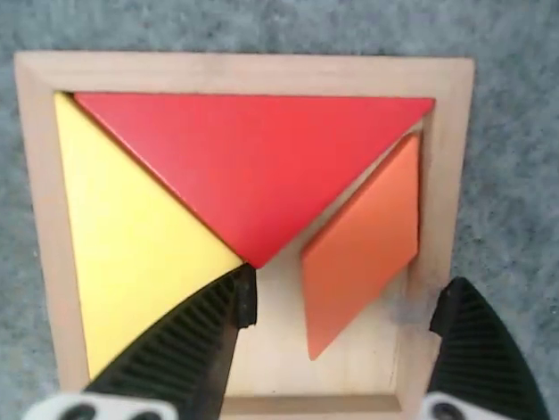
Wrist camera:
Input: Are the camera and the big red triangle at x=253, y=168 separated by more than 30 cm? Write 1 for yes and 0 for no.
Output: 0
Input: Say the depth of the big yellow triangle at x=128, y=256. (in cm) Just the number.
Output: 12.8
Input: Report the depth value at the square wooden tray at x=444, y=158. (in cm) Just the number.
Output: 12.2
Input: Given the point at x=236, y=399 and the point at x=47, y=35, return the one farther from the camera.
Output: point at x=236, y=399
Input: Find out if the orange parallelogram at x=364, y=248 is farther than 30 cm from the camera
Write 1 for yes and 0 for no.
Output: 0
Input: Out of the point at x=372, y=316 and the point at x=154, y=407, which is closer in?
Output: point at x=154, y=407
